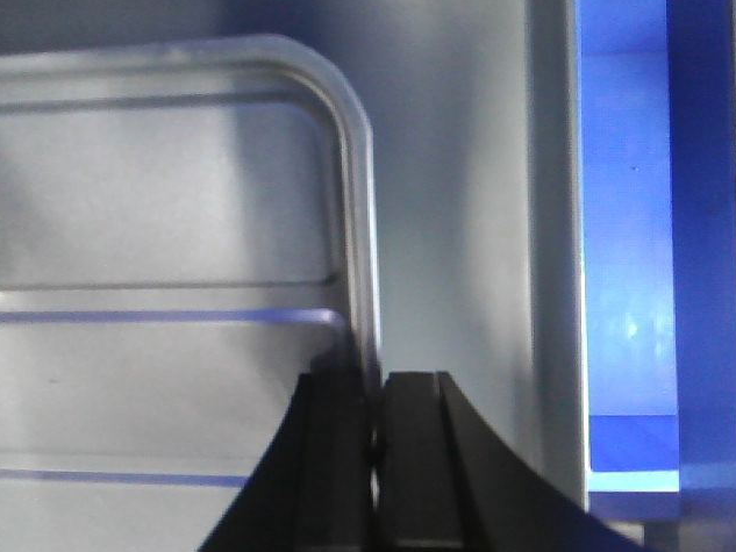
Q: Report the point-to-point distance between the point at 585,431 and the point at 57,503. Report lengths in centimetres. Just the number.
A: 14
Q: How much is the distance from the point at 481,460 to the point at 473,424 in centimetres? Just the number.
A: 1
Q: Work out how far the point at 27,220 is from the camera's viewpoint. Report lengths in centimetres. Just the number.
A: 13
Q: Which one is more distant from the lens: the point at 585,431 or the point at 473,424?
A: point at 585,431
Q: how far away is the point at 370,86 from the point at 66,272
Report lengths in centimetres. Just the number.
A: 9
